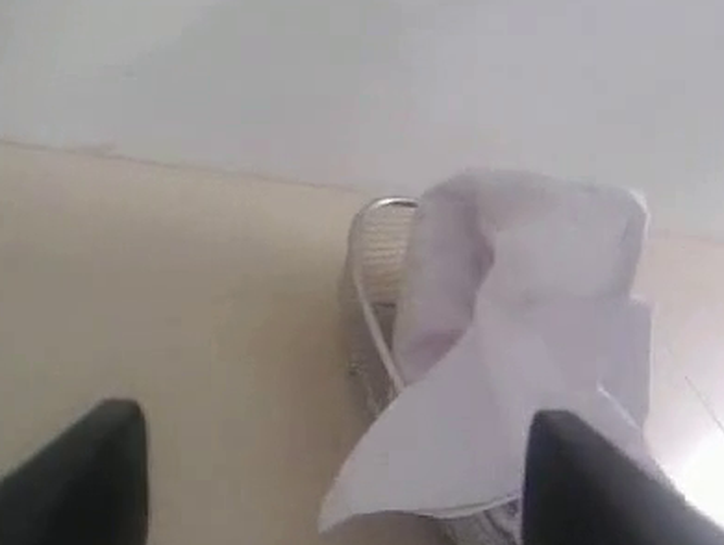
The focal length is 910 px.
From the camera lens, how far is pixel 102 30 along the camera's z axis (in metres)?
0.47

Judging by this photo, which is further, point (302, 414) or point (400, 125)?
point (400, 125)

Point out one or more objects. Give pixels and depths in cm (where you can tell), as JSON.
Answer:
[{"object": "basket", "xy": [378, 230], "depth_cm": 69.7}, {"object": "shirt", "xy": [524, 304]}]

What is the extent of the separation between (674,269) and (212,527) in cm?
76.1

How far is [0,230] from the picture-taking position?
464 mm

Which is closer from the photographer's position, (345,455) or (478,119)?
(345,455)

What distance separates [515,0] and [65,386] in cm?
37.5

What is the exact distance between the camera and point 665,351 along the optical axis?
2.923 ft

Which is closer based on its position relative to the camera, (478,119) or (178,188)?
(178,188)

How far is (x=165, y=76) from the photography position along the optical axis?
1.687ft

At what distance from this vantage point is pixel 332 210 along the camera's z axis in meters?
0.68

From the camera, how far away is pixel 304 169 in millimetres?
666

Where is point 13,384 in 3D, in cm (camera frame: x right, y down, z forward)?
(-15.7, 5.0, 41.3)

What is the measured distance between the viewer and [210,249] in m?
0.56

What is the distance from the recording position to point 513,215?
517 millimetres

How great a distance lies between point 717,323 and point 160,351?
0.74 m

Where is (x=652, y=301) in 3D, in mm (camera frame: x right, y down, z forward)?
(301, 30, 949)

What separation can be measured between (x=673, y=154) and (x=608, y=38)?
0.836 feet
